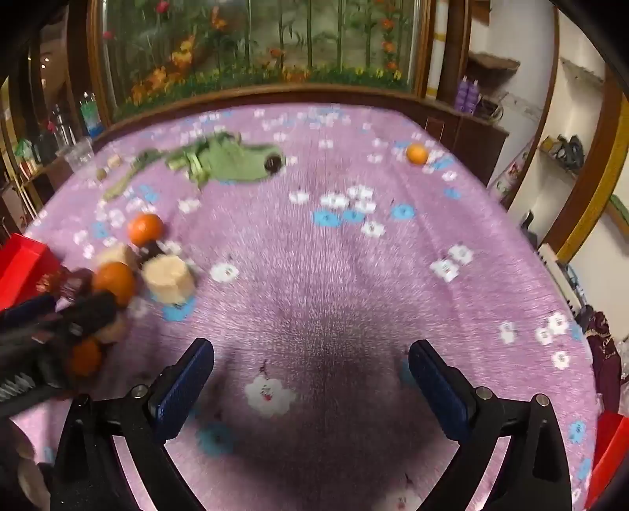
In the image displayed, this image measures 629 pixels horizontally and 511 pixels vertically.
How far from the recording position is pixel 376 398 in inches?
4.61

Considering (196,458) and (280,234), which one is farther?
(280,234)

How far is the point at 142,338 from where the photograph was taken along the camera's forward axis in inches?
5.23

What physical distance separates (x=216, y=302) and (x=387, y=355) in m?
0.116

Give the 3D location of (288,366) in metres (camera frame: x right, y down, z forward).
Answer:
(-0.013, 0.054, 0.129)

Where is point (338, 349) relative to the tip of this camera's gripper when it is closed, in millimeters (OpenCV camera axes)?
(15, 10, 7)

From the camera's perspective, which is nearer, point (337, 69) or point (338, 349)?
point (338, 349)

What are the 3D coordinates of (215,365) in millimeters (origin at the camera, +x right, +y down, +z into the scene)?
(-56, 56, 127)

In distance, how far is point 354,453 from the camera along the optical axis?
9.7cm

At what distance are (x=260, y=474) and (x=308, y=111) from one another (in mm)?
593

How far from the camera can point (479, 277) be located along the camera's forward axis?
171 millimetres

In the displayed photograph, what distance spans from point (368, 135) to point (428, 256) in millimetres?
294

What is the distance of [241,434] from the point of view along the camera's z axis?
10.3 centimetres

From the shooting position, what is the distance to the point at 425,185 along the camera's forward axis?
0.857 feet

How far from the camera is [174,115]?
0.913m

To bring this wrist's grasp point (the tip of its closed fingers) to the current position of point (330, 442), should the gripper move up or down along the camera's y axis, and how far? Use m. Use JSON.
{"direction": "down", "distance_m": 0.052}

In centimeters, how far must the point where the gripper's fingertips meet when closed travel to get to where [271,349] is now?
2.7

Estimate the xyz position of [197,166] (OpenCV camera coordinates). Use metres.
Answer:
(-0.141, -0.130, 0.256)

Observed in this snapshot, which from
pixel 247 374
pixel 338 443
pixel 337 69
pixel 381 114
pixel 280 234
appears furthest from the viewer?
pixel 337 69

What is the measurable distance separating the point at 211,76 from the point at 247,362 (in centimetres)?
137.5

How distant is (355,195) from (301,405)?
201mm

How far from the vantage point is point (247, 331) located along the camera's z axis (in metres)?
0.142

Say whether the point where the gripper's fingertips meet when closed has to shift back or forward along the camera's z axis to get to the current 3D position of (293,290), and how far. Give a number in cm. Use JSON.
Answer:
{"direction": "forward", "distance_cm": 3.4}

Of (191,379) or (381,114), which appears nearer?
(191,379)

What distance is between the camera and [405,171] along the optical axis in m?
0.282

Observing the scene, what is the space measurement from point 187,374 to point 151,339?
0.083 meters

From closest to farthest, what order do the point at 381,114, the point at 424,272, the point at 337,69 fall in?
the point at 424,272 < the point at 381,114 < the point at 337,69
